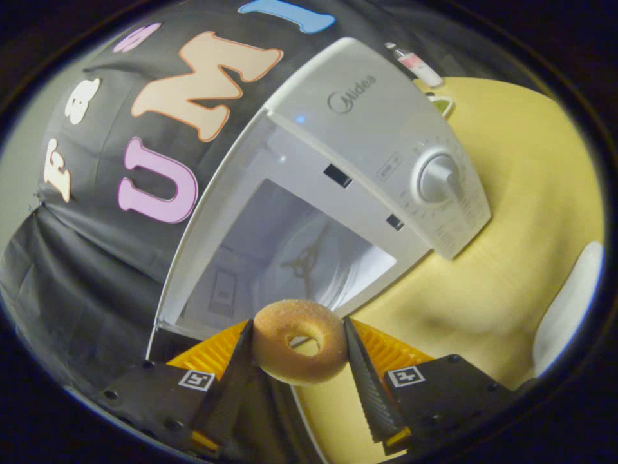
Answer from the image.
Query: Between the spot at pixel (313, 192) and the spot at pixel (452, 287), which is at greater depth? Reply in plain English.
Result: The spot at pixel (452, 287) is the farther one.
Query: depth of the spot at pixel (158, 208) relative to the spot at pixel (196, 149), how much more
Reply in plain English.
Result: by 7.6 cm
Query: How far off is the spot at pixel (346, 207) from whoever took this picture? Reply in plain English.
Result: Somewhere near 16.4 cm.
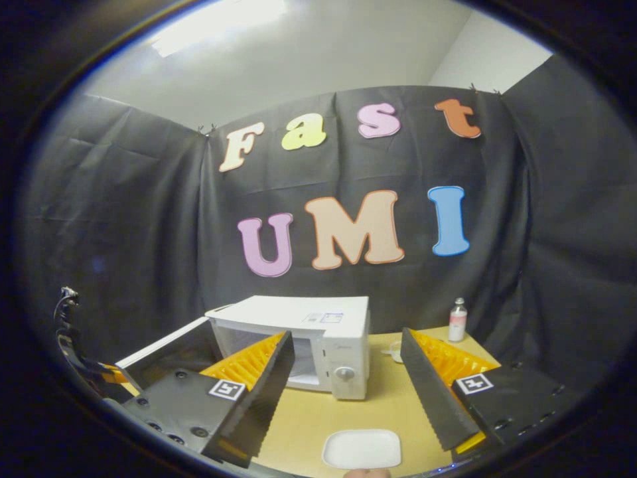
Query: Between the spot at pixel (272, 121) and the spot at pixel (244, 318), which is at greater depth? Reply in plain English.
Result: The spot at pixel (272, 121) is the farther one.
Query: How far off is the spot at pixel (334, 287) from whoever took this picture? Reply in plain English.
Result: Somewhere near 84.2 cm.
